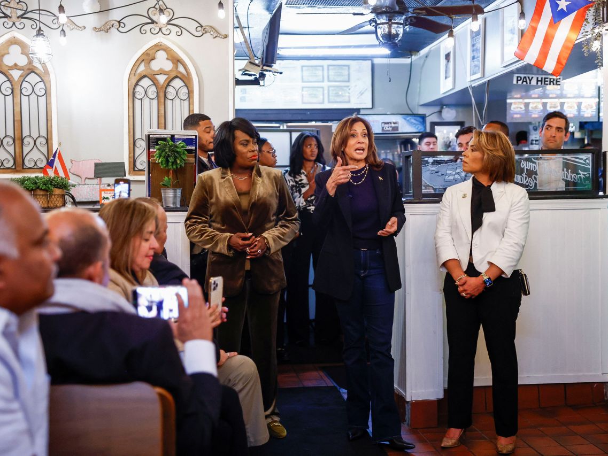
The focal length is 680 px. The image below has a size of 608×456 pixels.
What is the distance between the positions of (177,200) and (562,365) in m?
2.51

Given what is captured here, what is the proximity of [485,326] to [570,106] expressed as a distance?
5956mm

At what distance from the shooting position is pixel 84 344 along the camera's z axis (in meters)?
1.55

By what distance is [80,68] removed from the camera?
6.40m

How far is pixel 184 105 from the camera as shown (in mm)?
6533

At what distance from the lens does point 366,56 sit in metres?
10.5

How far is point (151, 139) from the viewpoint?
4.10 meters

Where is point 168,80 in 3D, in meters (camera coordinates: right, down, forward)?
(-1.29, -1.40, 6.49)

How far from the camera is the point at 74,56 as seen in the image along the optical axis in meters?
6.38

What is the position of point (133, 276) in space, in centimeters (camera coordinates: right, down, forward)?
(-57, 16, 228)

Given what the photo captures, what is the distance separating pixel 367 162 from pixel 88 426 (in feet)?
7.57

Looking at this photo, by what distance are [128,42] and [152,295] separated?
16.4ft

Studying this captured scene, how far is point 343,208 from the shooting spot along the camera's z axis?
11.1ft

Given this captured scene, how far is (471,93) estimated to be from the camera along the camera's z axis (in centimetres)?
829

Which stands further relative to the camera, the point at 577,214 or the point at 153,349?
the point at 577,214

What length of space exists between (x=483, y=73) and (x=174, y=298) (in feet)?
20.8

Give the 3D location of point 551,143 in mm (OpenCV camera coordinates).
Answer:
(1743, -595, 4751)

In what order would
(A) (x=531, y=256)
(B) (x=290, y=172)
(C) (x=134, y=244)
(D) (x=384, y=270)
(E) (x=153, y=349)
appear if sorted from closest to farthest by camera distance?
(E) (x=153, y=349) → (C) (x=134, y=244) → (D) (x=384, y=270) → (A) (x=531, y=256) → (B) (x=290, y=172)

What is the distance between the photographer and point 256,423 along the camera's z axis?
2867 millimetres

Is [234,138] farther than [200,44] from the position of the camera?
No

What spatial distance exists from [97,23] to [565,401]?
514 centimetres

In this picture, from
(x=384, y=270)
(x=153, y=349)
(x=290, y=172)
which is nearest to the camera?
(x=153, y=349)

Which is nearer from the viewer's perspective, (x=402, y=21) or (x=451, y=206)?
(x=451, y=206)
